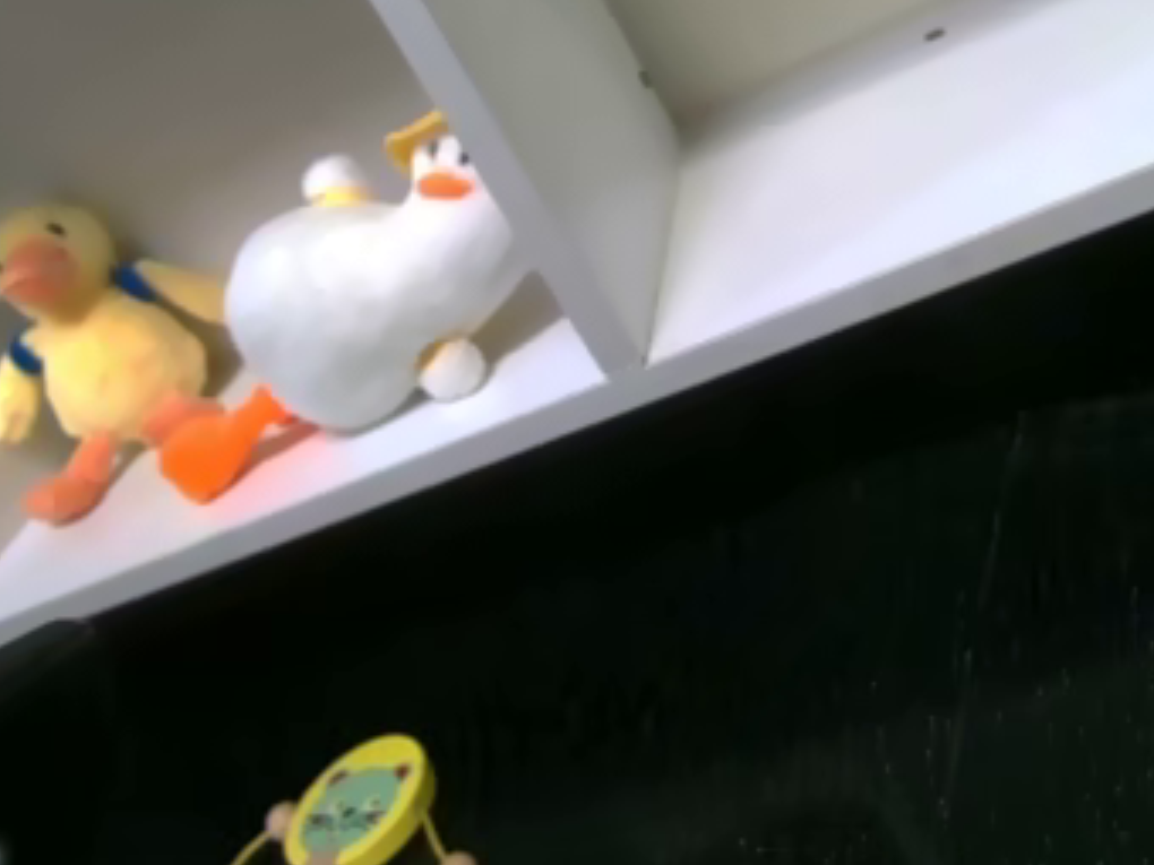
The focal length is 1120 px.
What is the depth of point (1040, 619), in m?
0.296
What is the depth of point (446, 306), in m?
0.356
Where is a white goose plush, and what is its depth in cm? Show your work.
Location: (354, 286)
Edges: (281, 218), (368, 425)
Span in the image = √((368 − 281)² + (425 − 218)²) = 225 px
Real span ≈ 7.5 cm
Distance from the camera = focal length × real span ÷ span in the image = 1120 × 7.5 ÷ 225 = 37.3 cm
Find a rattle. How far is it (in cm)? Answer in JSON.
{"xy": [358, 812], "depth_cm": 35.2}
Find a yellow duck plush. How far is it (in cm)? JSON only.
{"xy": [76, 354], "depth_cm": 47.0}
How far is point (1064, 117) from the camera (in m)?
0.324
